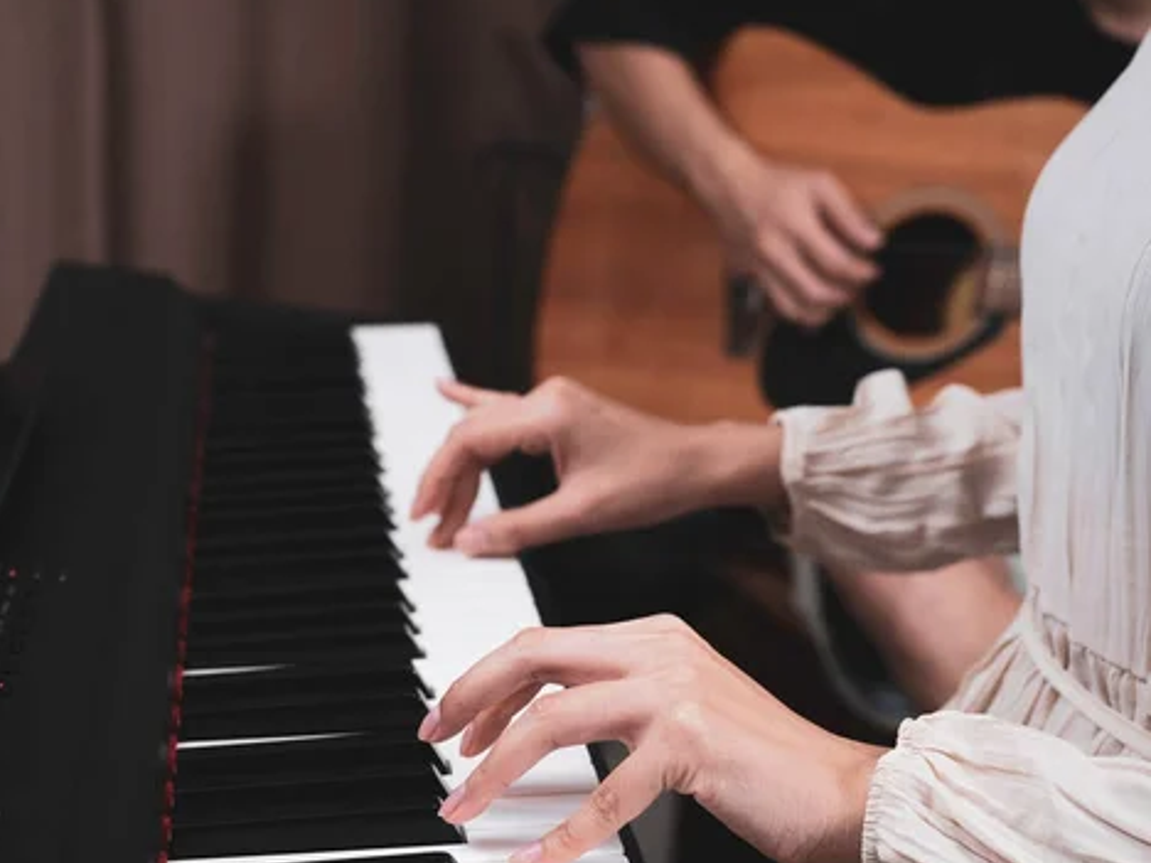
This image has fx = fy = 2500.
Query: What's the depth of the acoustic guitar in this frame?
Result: about 1.60 m
